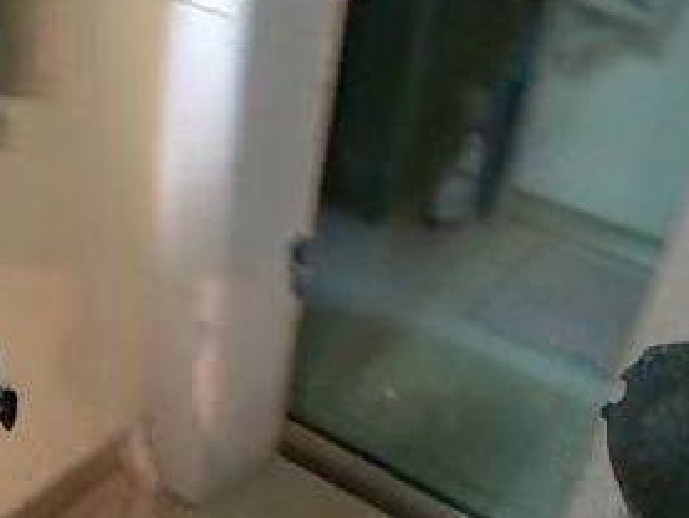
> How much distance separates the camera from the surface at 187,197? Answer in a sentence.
The camera sees the surface at 187,197 at a depth of 86.9 cm.
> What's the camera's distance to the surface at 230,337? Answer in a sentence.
Measured from the camera, the surface at 230,337 is 93.8 cm away.
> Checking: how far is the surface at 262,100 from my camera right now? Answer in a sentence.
From the viewpoint of this photo, the surface at 262,100 is 83.4 cm away.
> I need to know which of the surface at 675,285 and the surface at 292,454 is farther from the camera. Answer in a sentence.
Given the surface at 675,285 and the surface at 292,454, the farther one from the lens is the surface at 292,454.
